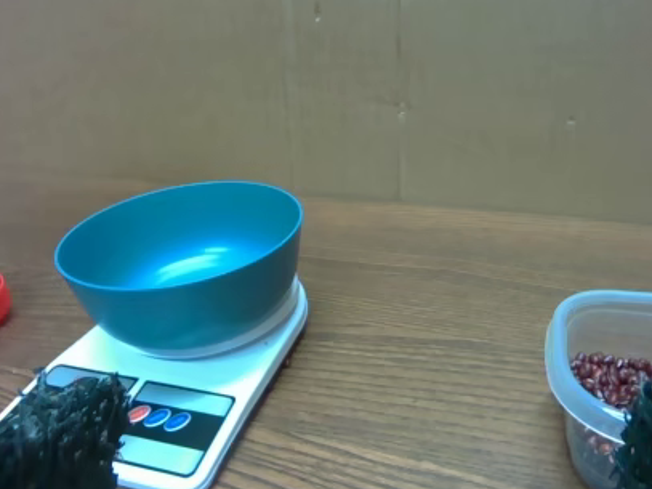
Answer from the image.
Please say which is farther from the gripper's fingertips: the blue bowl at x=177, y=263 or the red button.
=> the blue bowl
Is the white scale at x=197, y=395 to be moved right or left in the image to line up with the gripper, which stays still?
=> right
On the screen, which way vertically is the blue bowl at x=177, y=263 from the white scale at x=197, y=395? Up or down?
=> up
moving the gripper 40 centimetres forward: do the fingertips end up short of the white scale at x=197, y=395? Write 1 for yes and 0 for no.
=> 0
